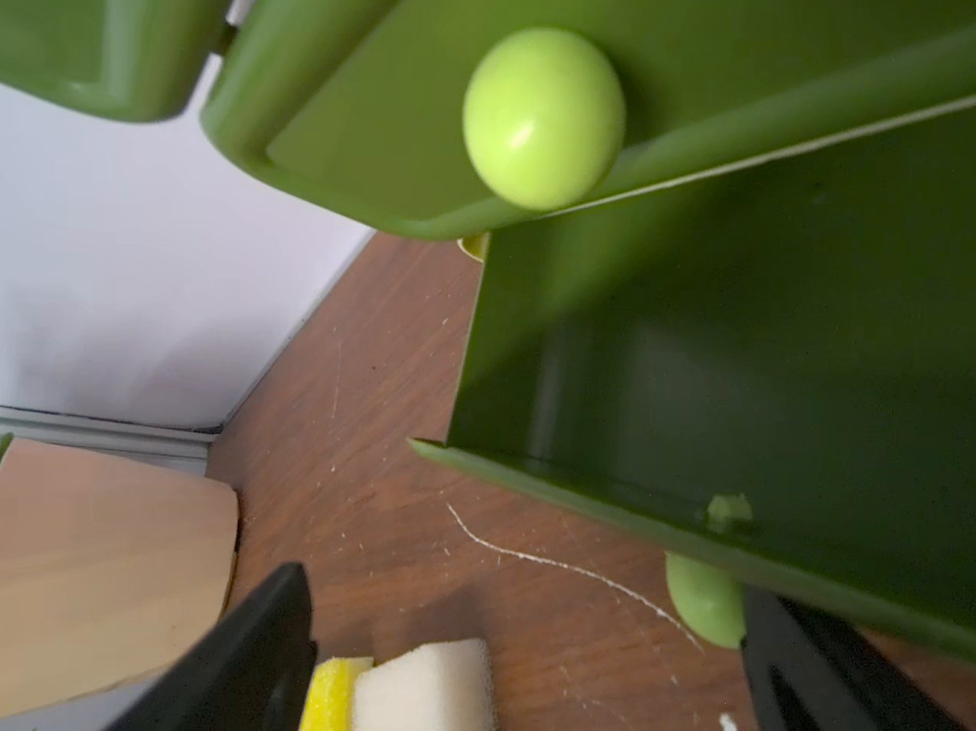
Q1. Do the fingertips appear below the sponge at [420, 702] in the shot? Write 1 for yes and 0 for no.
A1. 0

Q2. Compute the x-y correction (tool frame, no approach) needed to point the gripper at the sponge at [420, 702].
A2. left: 3.3 cm; down: 13.3 cm

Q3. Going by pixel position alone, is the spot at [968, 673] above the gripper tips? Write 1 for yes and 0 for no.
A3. 0

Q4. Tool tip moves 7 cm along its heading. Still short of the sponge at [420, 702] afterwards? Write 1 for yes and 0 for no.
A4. 0

